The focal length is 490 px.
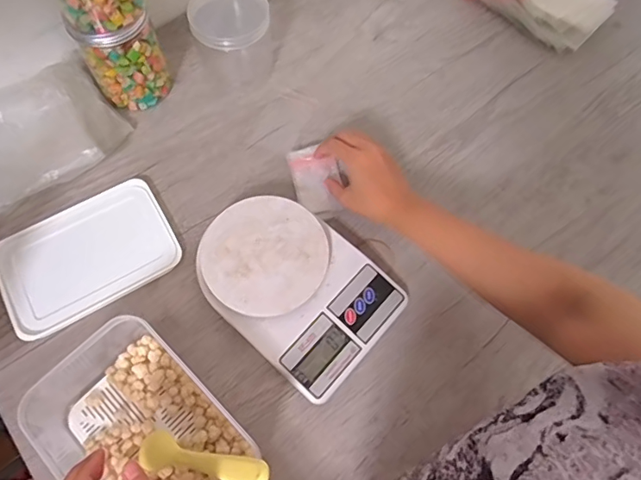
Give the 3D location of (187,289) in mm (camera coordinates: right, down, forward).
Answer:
(-146, 54, 533)

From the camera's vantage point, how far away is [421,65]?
669 mm

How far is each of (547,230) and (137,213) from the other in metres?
0.479

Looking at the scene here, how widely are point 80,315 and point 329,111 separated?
1.272ft

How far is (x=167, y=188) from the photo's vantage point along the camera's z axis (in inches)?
23.15

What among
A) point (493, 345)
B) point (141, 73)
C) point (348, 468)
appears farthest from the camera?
point (141, 73)

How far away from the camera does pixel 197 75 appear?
0.661 meters

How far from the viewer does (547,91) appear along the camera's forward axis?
643mm

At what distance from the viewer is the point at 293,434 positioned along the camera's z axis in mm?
483

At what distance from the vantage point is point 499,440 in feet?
1.068

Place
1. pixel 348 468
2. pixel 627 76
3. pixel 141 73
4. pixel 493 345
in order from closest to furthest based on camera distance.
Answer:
pixel 348 468 → pixel 493 345 → pixel 141 73 → pixel 627 76

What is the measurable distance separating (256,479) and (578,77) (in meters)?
0.620

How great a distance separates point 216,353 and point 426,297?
23.2 centimetres

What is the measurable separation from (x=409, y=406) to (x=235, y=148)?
36.8 cm

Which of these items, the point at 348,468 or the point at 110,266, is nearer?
the point at 348,468

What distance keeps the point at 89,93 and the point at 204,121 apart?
0.145 meters

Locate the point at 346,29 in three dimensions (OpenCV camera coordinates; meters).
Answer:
(0.037, -0.306, 0.703)

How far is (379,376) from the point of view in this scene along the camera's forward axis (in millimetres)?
502

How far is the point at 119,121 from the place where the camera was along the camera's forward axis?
611 millimetres

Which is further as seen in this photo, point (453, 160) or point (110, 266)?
point (453, 160)

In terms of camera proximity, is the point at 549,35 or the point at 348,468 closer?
the point at 348,468

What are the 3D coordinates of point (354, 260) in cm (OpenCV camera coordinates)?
(3.6, 2.2, 52.9)

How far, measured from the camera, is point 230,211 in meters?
0.529
